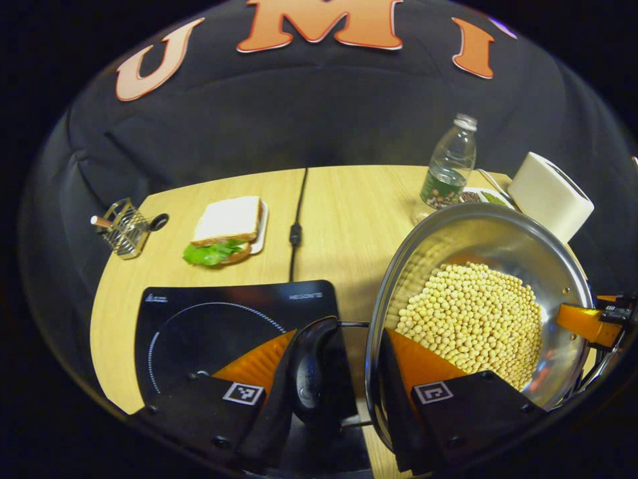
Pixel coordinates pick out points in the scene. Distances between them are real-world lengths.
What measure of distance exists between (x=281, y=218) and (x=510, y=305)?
35.7 cm

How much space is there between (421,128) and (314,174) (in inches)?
11.82

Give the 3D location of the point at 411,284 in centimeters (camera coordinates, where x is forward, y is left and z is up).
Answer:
(18.0, -8.6, -4.8)

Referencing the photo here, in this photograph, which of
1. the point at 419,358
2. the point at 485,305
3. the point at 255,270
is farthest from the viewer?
the point at 255,270

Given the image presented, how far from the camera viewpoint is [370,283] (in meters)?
0.250

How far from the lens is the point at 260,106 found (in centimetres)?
35.8

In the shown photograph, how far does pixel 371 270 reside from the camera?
263 millimetres

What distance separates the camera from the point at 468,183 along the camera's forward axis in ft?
1.278

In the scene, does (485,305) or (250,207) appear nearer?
(485,305)

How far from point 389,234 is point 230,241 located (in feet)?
0.753

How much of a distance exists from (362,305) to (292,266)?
4.20 inches

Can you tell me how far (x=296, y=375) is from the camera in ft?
0.296

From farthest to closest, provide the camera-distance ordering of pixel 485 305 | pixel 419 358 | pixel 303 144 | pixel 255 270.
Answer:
1. pixel 303 144
2. pixel 255 270
3. pixel 485 305
4. pixel 419 358

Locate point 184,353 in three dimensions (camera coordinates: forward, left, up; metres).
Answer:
(0.146, 0.137, -0.125)

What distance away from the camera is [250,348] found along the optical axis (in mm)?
158

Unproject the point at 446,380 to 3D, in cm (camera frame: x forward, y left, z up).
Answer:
(5.7, -5.2, -6.8)

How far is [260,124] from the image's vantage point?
39.4 cm

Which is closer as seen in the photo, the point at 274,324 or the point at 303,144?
the point at 274,324

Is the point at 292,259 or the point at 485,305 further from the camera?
the point at 292,259

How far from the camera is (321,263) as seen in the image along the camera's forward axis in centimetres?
27.5

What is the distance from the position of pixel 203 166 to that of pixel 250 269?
38.4cm

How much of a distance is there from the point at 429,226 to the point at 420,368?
12.0cm

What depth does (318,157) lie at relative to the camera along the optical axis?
472mm
